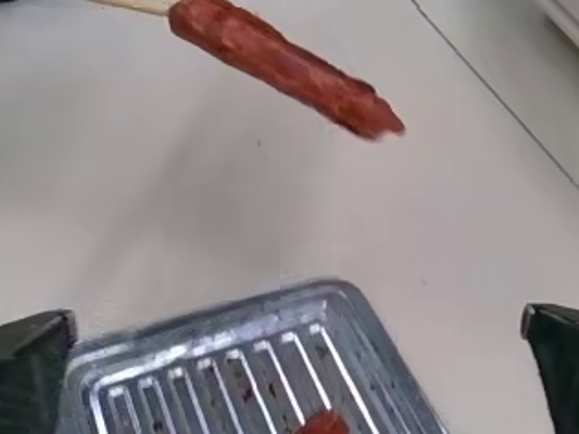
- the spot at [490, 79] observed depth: 44 cm
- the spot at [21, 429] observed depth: 8 cm
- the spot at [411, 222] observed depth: 36 cm
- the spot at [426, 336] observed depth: 31 cm
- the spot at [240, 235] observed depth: 34 cm
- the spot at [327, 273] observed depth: 33 cm
